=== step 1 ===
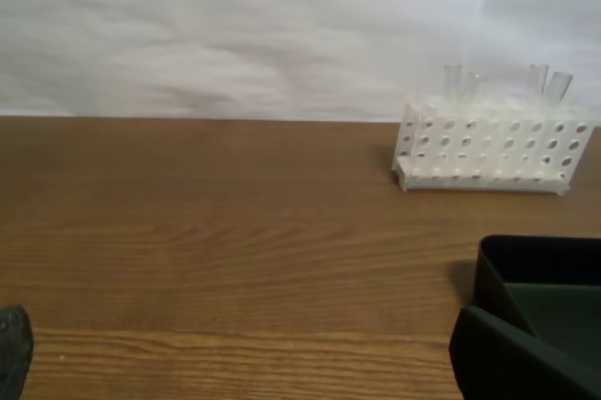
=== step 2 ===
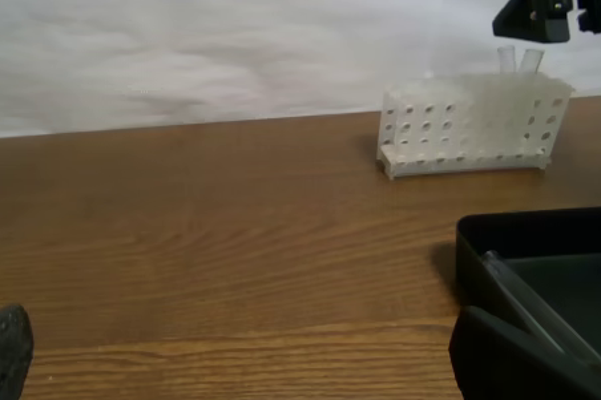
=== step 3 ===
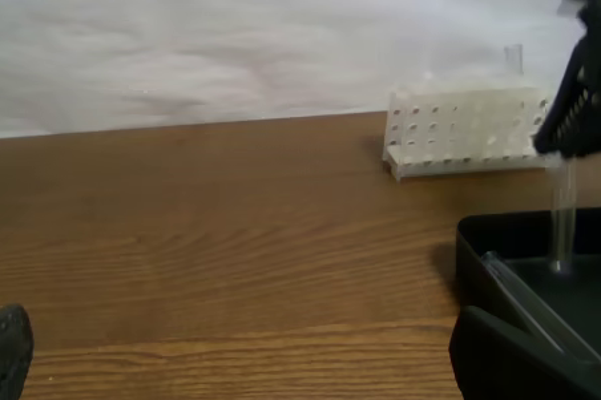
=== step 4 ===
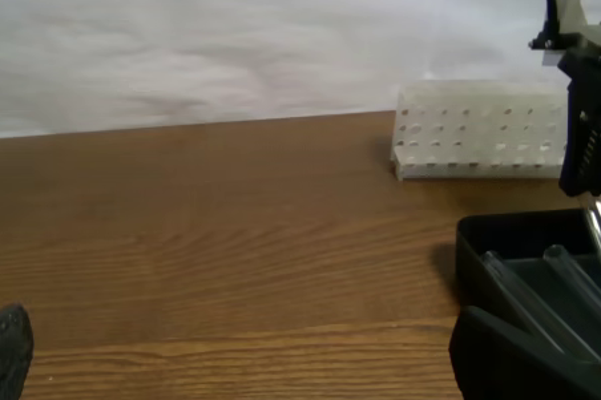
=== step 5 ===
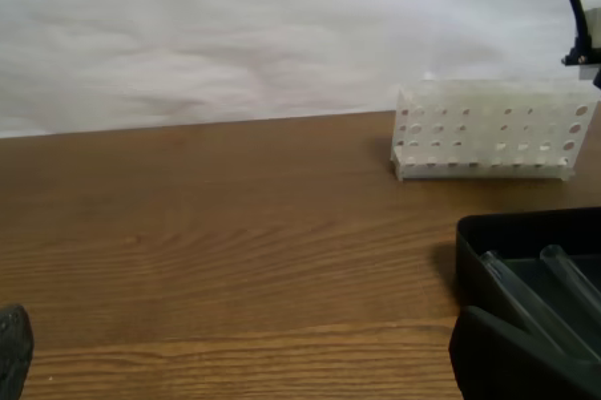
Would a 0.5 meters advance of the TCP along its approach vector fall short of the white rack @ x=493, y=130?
no
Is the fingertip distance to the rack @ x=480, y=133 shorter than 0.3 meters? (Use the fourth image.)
no
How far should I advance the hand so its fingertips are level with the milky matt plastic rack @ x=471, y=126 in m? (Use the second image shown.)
0.367
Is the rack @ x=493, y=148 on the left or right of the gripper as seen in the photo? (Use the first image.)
right
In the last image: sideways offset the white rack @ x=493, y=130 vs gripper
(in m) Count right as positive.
+0.244
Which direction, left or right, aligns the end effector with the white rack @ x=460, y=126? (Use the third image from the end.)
right
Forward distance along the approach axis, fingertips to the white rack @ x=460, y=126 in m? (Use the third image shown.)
0.367
